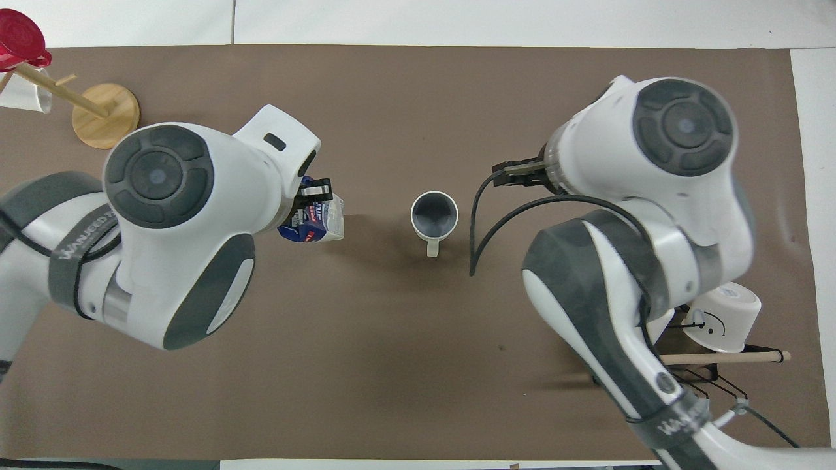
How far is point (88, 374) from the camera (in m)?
0.824
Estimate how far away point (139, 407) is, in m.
0.813
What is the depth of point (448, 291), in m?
0.844
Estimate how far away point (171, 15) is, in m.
0.914
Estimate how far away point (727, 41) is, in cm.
90.6
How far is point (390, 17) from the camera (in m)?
0.912
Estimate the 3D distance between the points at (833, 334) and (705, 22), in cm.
65.3
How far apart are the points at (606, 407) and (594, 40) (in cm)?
71.4
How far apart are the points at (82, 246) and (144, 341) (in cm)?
8.0
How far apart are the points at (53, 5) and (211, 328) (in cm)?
97.5
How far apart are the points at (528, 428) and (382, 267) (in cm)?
39.8
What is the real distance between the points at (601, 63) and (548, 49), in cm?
10.8
